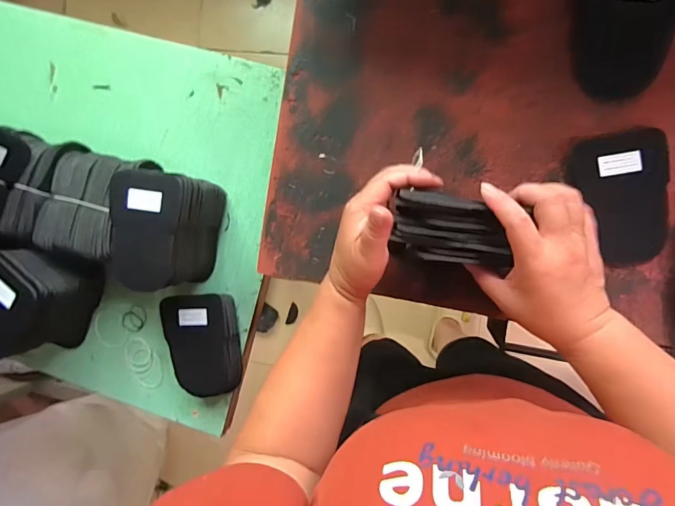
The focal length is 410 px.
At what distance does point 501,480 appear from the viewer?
240mm

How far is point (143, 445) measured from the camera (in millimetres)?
1217

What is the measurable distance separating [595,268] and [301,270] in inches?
11.53

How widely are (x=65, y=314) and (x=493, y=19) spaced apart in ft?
2.160

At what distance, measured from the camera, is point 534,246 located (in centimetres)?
31.6

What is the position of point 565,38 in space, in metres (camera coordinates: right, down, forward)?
(0.236, -0.223, 0.423)

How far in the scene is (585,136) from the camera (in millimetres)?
428

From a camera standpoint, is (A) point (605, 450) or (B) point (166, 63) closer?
(A) point (605, 450)

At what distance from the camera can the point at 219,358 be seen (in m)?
0.542

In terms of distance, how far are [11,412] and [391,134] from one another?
5.271 feet

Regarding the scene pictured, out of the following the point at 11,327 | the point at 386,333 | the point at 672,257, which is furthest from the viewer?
the point at 386,333

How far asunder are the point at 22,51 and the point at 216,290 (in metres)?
0.457

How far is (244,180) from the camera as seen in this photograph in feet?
1.878

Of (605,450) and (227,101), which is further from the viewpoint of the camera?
(227,101)

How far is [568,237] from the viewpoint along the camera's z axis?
323mm

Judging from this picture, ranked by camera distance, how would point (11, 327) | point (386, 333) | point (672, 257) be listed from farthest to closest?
1. point (386, 333)
2. point (11, 327)
3. point (672, 257)

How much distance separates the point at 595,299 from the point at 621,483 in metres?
0.146

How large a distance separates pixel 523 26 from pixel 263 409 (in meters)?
0.466

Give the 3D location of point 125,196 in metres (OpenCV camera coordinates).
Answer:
(-0.243, -0.064, 0.467)

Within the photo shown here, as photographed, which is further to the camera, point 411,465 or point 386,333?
point 386,333

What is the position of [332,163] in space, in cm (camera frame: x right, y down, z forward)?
(-0.6, -10.3, 46.9)

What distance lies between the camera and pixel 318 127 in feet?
1.538

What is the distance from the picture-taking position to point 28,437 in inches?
43.15
